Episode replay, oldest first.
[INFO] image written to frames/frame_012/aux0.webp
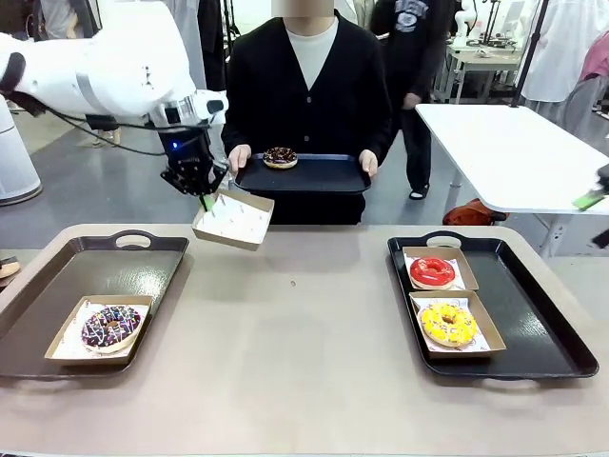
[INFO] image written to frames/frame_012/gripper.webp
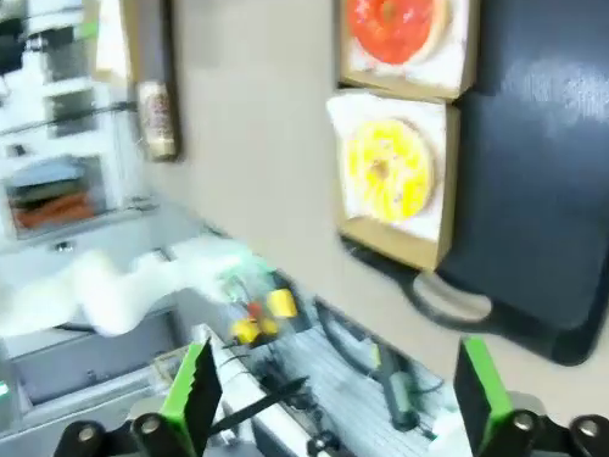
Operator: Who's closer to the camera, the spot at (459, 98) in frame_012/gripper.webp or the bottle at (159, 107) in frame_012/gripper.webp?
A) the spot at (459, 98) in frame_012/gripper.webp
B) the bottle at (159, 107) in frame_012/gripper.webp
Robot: A) the spot at (459, 98) in frame_012/gripper.webp
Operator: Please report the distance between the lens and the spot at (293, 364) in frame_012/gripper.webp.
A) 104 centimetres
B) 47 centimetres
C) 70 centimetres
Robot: A) 104 centimetres
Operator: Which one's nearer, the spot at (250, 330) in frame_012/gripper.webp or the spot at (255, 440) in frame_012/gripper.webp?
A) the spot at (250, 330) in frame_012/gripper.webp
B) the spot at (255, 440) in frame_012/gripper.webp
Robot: A) the spot at (250, 330) in frame_012/gripper.webp
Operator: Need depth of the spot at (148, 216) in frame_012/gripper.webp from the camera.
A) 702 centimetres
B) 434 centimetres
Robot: B) 434 centimetres
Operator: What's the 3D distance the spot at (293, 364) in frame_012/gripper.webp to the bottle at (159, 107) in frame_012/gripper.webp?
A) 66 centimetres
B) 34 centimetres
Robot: A) 66 centimetres
